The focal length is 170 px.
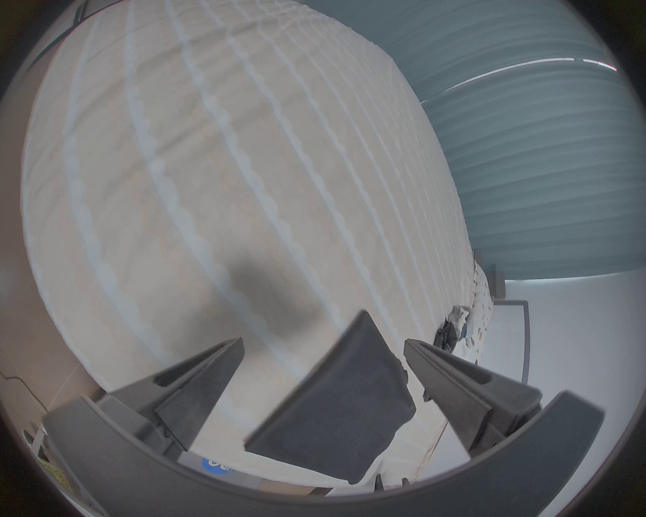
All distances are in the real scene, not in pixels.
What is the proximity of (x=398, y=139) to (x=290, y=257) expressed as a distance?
436 millimetres

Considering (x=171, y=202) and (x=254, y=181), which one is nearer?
(x=171, y=202)

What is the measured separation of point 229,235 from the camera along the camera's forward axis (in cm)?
14.2

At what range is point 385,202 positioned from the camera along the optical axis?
300 millimetres

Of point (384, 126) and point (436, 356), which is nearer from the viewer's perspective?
point (436, 356)

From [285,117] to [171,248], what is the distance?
197 millimetres

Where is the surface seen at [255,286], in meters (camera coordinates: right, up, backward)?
(-0.062, -0.025, -0.154)

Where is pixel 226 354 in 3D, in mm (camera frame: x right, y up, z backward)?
(-47, -47, -72)

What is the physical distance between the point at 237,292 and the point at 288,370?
3.93 inches

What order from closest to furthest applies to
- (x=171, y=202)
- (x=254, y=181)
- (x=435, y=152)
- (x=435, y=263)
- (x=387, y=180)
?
(x=171, y=202) → (x=254, y=181) → (x=387, y=180) → (x=435, y=263) → (x=435, y=152)

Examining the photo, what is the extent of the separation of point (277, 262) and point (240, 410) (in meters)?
0.155

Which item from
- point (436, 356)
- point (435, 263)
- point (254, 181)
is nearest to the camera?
point (436, 356)

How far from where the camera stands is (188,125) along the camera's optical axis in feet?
0.377

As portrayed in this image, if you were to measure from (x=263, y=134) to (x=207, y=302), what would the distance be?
0.181m

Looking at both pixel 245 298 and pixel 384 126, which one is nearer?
pixel 245 298

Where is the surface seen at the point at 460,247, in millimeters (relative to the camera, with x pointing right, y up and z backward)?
(697, 56, -740)

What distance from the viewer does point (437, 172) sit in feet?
1.994

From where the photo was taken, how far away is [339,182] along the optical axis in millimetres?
230

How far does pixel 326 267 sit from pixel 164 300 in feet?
0.540

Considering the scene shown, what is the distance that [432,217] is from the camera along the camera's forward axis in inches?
18.41

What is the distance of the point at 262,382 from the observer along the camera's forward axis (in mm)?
146

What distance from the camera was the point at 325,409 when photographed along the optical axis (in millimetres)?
167

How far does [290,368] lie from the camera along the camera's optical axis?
6.56 inches
